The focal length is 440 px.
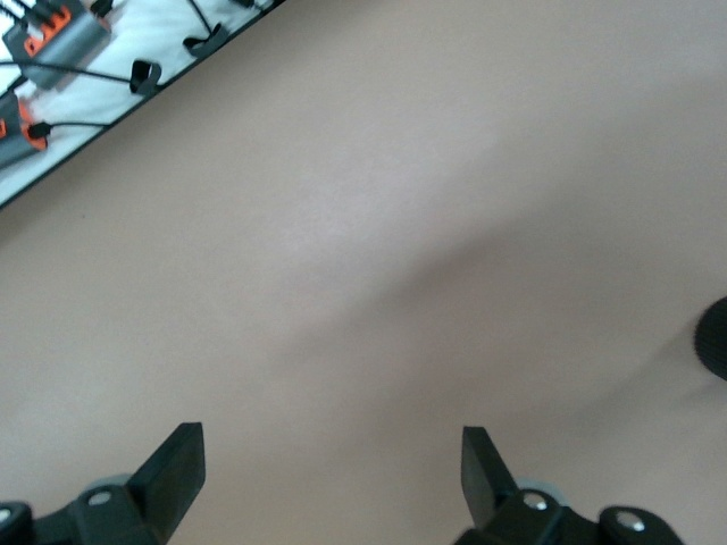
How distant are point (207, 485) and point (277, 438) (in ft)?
0.359

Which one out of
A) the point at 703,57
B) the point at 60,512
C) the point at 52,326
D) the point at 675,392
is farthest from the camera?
the point at 52,326

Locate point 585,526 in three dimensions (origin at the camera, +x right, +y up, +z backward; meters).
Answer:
(0.051, -0.059, -0.102)

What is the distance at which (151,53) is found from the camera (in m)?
0.446

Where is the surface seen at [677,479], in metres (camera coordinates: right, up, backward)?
(0.345, -0.228, -0.483)

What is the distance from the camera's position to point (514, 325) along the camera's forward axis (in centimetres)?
46.9

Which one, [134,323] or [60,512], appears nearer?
[60,512]

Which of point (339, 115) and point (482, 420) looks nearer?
point (339, 115)

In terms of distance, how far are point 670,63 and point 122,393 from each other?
68.2 cm

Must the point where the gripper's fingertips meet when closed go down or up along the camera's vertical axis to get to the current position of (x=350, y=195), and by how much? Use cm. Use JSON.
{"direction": "up", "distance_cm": 14.2}

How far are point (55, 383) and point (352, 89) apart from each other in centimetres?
48.2

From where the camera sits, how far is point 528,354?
473mm

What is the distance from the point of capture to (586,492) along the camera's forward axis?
492 mm

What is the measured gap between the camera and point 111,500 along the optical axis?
10.5cm

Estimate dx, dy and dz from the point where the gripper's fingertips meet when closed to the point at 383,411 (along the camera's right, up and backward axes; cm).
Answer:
(3.0, -9.5, -33.0)

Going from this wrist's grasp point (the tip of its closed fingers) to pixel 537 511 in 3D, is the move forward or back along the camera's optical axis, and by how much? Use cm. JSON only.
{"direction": "back", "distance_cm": 6.4}

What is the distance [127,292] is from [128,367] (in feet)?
0.293

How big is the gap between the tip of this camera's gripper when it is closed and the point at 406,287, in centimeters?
31.5

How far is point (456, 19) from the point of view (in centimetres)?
42.7

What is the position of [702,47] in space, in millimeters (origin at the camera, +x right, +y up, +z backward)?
(320, 217, -416)

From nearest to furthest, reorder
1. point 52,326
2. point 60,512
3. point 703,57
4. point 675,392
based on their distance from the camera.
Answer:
point 60,512
point 703,57
point 675,392
point 52,326

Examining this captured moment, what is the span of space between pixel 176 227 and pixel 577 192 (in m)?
0.424

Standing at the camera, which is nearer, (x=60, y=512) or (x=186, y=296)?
(x=60, y=512)

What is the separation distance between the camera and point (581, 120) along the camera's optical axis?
0.433 meters

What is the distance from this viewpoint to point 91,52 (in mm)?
446

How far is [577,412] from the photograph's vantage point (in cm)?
47.9

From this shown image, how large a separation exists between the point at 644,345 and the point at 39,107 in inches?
27.22
